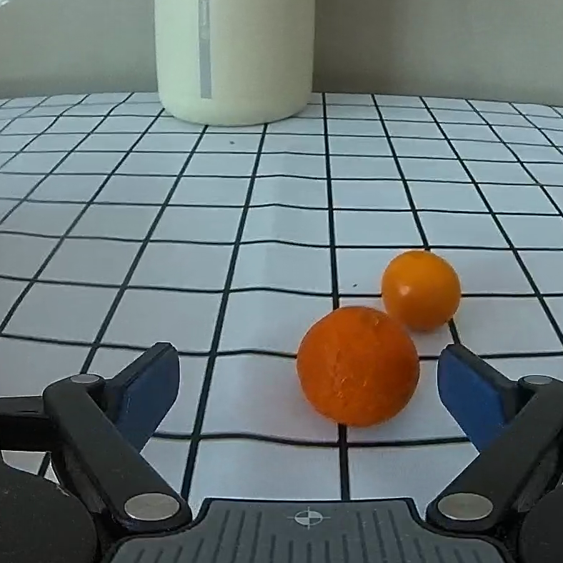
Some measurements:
From this photo, how wide is the dimpled mandarin at x=359, y=367? Give it in mm. A rough figure will do. Leave out the unit. 38
depth of the dimpled mandarin at x=359, y=367
Give it in mm. A rough figure will do. Leave out the unit. 150
